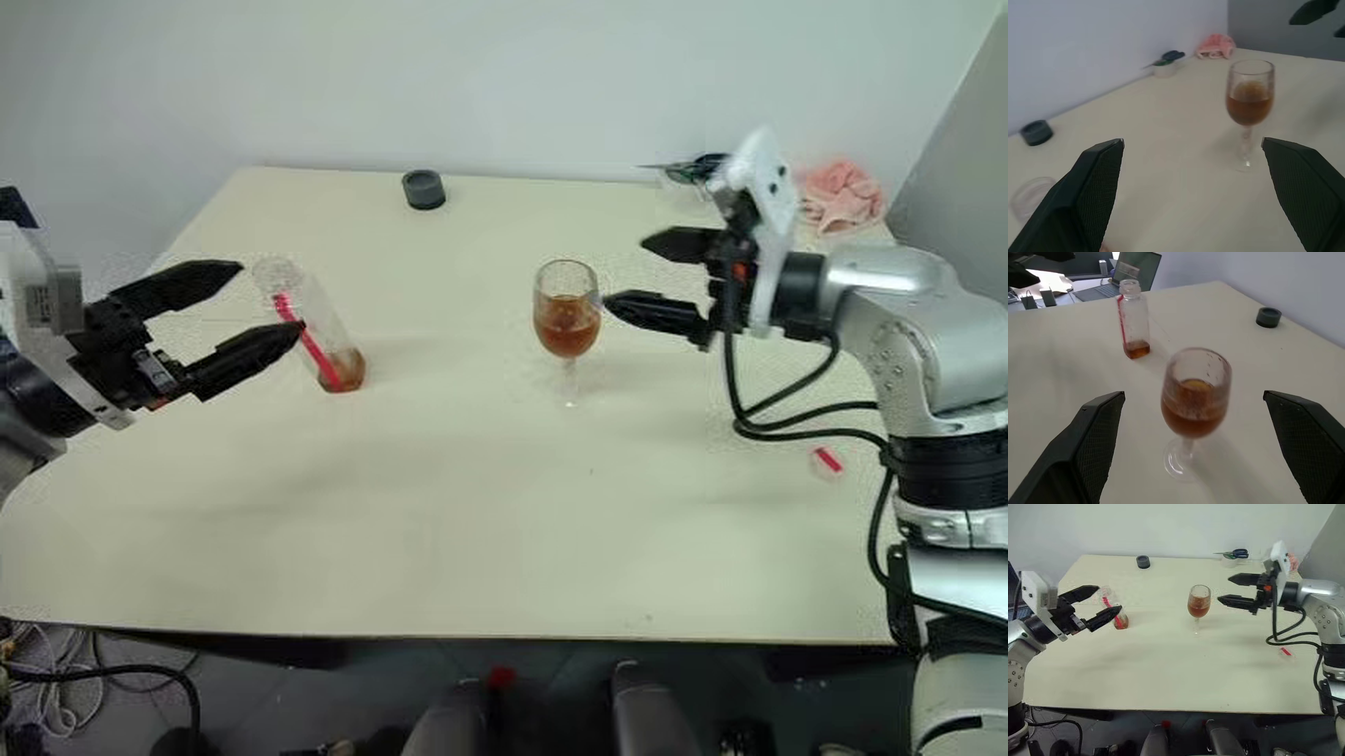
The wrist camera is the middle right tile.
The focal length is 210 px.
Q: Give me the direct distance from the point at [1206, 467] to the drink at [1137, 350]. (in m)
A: 0.285 meters
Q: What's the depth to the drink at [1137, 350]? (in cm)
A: 46.4 centimeters
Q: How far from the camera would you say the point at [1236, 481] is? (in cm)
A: 27.8 centimeters
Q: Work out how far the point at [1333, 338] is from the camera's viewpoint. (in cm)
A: 56.0 centimeters
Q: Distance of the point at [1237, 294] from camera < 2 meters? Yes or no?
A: yes
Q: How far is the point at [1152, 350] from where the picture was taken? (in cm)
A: 49.9 centimeters
